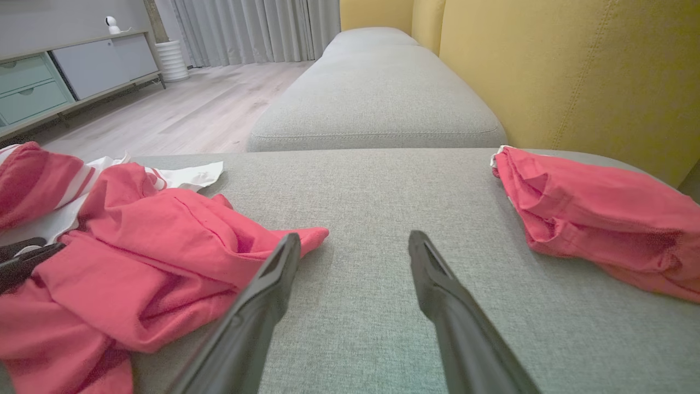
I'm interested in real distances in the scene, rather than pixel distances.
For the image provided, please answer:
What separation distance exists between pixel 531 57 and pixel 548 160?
0.40 meters

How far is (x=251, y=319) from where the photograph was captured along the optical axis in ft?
0.23

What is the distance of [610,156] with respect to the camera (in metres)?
0.45

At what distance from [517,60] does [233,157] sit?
1.987 feet

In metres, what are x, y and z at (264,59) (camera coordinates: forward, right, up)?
(3.355, -1.073, 2.014)

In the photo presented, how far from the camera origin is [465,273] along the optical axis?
0.629 feet

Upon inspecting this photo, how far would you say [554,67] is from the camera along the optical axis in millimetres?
447

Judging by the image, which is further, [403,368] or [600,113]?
[600,113]

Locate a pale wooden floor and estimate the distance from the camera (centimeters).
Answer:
(185, 115), 183.1 centimeters

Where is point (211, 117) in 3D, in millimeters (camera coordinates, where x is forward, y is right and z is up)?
(1755, -909, 670)

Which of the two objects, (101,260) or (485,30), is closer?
(101,260)

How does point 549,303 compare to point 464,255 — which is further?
point 464,255

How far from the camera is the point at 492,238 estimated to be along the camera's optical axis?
0.715 feet

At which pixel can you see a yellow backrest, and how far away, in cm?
[573,70], 41.6 cm

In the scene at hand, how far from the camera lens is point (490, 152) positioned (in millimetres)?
373

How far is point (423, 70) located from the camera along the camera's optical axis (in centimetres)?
80.0

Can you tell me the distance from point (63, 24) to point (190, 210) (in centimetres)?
312.6

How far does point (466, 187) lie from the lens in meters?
0.28

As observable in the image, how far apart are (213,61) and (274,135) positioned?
12.394ft
